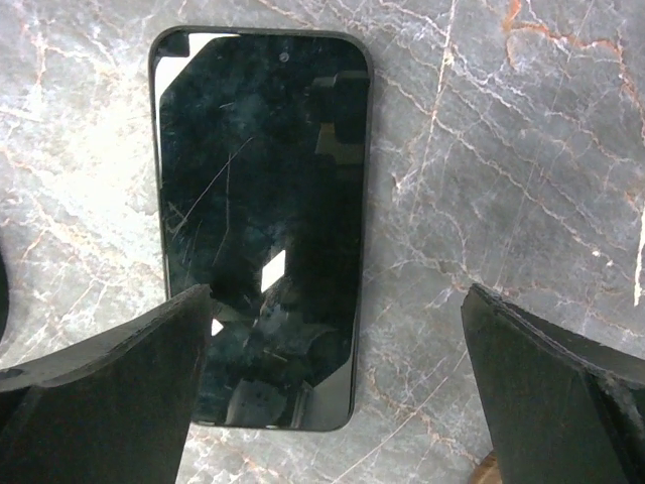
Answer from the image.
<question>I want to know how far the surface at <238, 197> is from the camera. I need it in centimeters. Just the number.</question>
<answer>15</answer>
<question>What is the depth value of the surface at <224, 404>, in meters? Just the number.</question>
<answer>0.18</answer>
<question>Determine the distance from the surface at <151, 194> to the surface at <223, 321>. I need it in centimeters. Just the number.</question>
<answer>5</answer>
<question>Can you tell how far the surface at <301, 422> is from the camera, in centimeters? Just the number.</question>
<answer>18</answer>
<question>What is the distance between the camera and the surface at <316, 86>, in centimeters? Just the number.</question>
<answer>14</answer>
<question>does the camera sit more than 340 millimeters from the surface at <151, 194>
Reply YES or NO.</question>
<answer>NO</answer>
